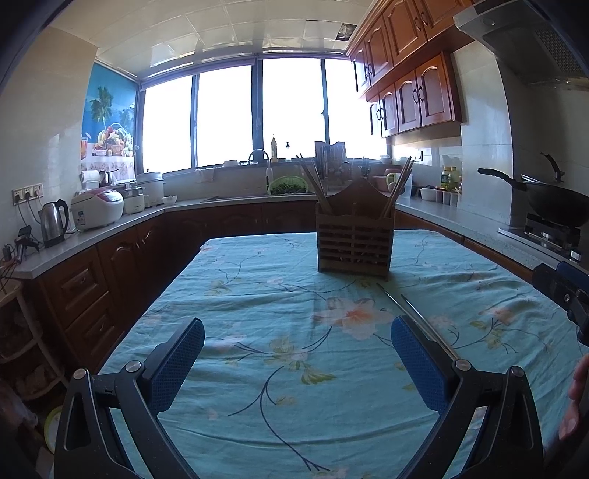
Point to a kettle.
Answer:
(53, 223)

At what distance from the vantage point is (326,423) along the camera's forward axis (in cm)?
16.7

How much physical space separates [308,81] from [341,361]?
245.4 cm

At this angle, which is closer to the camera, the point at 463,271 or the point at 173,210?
the point at 463,271

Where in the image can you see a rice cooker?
[98, 209]

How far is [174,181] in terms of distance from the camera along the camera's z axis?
1.943 metres

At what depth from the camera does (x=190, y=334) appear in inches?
3.57

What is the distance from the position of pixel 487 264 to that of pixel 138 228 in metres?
1.638

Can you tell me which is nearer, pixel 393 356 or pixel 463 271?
pixel 393 356

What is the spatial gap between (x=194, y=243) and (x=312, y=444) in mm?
1629

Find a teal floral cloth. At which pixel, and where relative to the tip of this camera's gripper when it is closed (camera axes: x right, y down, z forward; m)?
(280, 295), offset (-0.029, 0.043, 0.270)

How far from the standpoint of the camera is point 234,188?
200.7 centimetres

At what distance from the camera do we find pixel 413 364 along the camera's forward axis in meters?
0.082

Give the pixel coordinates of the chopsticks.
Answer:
[415, 317]

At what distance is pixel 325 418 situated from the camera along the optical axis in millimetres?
172

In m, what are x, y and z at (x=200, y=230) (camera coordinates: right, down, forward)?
(-0.695, -0.155, 1.539)

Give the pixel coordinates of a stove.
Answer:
(546, 241)

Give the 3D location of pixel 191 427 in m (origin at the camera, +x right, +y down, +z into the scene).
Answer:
(-0.101, 0.169, 0.154)

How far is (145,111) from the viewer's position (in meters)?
1.691

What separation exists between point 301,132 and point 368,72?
2.971ft

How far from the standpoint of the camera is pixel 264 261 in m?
0.556

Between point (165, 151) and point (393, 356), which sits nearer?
point (393, 356)
